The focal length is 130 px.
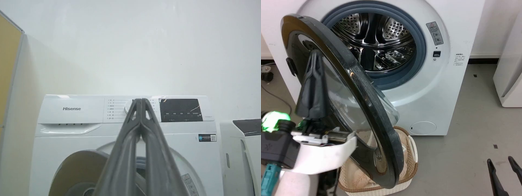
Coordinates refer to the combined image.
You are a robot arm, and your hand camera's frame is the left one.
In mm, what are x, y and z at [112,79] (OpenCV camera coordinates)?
(-122, -125, 916)

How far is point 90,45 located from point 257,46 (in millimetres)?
1264

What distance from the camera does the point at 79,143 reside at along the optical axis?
1.403 feet

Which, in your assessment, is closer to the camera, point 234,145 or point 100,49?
point 234,145

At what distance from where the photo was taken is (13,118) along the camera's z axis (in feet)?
3.00

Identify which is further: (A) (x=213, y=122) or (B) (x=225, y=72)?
(B) (x=225, y=72)

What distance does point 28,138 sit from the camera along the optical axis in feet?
2.98

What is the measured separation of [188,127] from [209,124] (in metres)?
0.08

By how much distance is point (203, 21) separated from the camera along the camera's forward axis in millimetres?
939

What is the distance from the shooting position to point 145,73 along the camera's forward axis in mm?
907

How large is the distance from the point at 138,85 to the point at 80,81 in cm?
38.8

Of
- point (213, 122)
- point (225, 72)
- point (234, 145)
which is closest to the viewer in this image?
point (213, 122)

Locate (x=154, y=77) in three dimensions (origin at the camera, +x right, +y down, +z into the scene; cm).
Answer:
(15.9, -13.9, 89.9)

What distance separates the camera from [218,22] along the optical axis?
934 millimetres

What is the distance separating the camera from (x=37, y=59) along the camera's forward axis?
95.8 centimetres

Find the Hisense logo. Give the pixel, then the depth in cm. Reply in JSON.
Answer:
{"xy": [71, 108], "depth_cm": 44.3}

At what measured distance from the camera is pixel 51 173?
411 mm

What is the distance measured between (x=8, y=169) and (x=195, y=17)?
167.3 cm

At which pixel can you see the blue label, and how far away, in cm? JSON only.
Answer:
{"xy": [206, 137], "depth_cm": 43.6}
